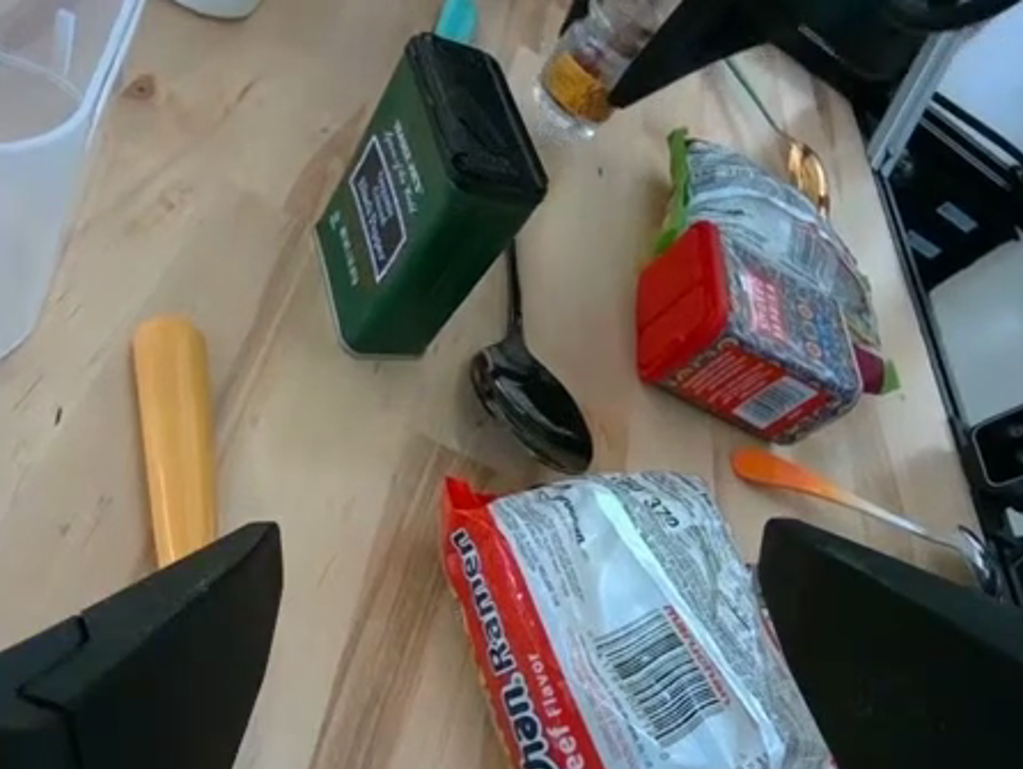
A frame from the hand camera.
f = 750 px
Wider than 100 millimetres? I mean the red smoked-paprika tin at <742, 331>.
no
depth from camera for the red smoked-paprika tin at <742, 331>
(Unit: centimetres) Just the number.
28.6
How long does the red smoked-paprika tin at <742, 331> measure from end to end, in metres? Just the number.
0.103
